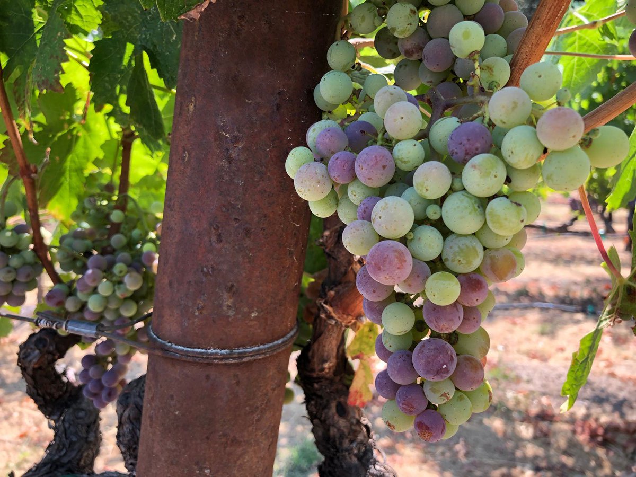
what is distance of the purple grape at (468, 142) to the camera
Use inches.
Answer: about 10.1 inches
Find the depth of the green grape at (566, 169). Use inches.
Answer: about 9.7 inches
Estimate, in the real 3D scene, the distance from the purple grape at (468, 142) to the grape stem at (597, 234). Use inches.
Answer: about 5.1 inches
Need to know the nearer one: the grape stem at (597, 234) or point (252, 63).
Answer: point (252, 63)
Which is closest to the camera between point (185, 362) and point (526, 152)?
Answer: point (526, 152)
